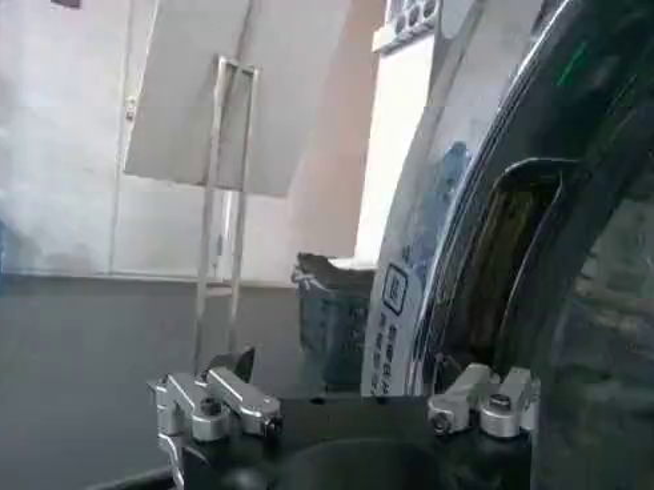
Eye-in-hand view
- what is distance of the spot at pixel 152,224 to the camera
A. 0.9 m
B. 1.4 m
C. 3.1 m
D. 2.1 m
- C.
- Estimate the distance from the camera to the spot at pixel 80,184.
A. 2.9 m
B. 6.3 m
- A.
- How far from the camera would you say the spot at pixel 196,92 is?
A. 0.1 m
B. 0.3 m
C. 0.6 m
D. 1.2 m
- D.
- Find the distance between the spot at pixel 353,288 and the camera.
A. 0.8 m
B. 1.4 m
C. 0.5 m
D. 0.3 m
- B.
- Camera-to-spot at pixel 112,111 range?
A. 5.1 m
B. 8.9 m
C. 2.9 m
- C.
